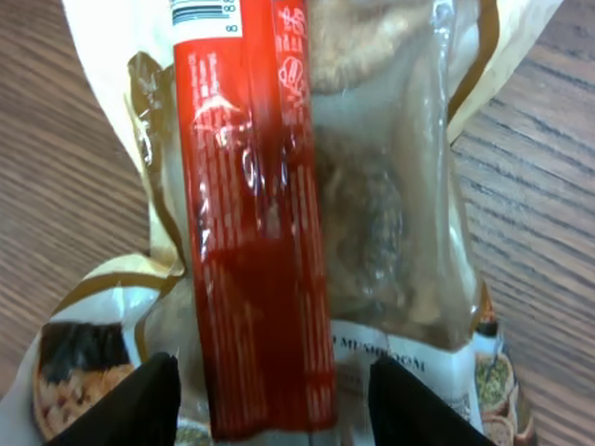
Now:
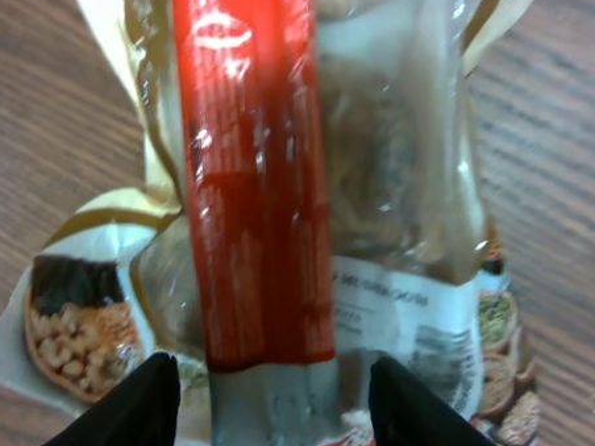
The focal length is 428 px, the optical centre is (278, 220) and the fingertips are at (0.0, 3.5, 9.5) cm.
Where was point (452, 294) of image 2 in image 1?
[449, 359]
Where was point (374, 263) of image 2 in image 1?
[372, 327]
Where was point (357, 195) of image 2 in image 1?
[353, 261]
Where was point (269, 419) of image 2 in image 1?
out of view
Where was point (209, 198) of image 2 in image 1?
[213, 271]
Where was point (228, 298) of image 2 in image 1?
[232, 368]
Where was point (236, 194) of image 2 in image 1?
[238, 268]
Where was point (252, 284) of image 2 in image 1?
[255, 354]
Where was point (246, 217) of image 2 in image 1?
[249, 290]
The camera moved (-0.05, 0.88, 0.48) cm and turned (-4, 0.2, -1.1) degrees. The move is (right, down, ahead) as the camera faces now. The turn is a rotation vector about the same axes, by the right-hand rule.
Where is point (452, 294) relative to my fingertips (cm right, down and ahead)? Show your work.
In image 1: (449, 359)
Lens distortion: small
Corrected for the turn = (449, 359) rotated by (4, -0.2, 1.1) degrees = (442, 330)
Shift in y = 330 − 294 = 36 px
Pixels from centre = 330 − 220 = 110 px
Depth = (focal length × move down − pixels from centre × move ahead) / shift = (428 × 0.88 − 110 × 0.48) / 36 = (376.64 − 52.8) / 36 = 323.84 / 36 = 9.0 cm
Right of the camera = (x − centre x) × depth / focal length = (452 − 278) × 9.0 / 428 = 3.7 cm
Down from the camera = (y − centre y) × depth / focal length = (294 − 220) × 9.0 / 428 = 1.6 cm
From the fingertips = (right, down, depth) − fingertips = (3.7, 1.6, 9.0) − (0.0, 3.5, 9.5) = (3.7, -1.9, -0.5) cm
Between the fingers? no
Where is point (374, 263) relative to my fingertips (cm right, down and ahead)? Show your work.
In image 1: (372, 327)
Lens distortion: small
Corrected for the turn = (372, 327) rotated by (4, -0.2, 1.1) degrees = (367, 297)
Shift in y = 297 − 263 = 34 px
Pixels from centre = 297 − 220 = 77 px
Depth = (focal length × move down − pixels from centre × move ahead) / shift = (428 × 0.88 − 77 × 0.48) / 34 = (376.64 − 36.96) / 34 = 339.68 / 34 = 10.0 cm
Right of the camera = (x − centre x) × depth / focal length = (374 − 278) × 10.0 / 428 = 2.2 cm
Down from the camera = (y − centre y) × depth / focal length = (263 − 220) × 10.0 / 428 = 1.0 cm
From the fingertips = (right, down, depth) − fingertips = (2.2, 1.0, 10.0) − (0.0, 3.5, 9.5) = (2.2, -2.5, 0.5) cm
Between the fingers? no
